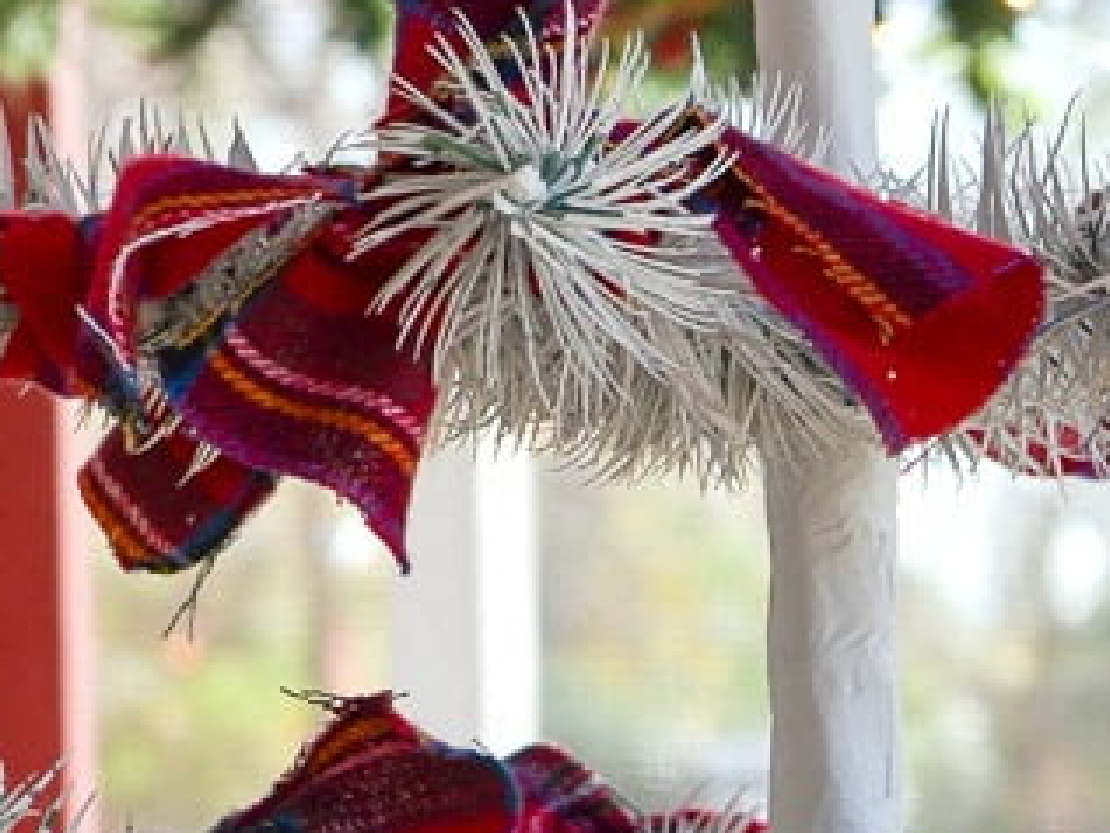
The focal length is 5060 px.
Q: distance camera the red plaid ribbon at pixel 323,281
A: Roughly 39.1in.
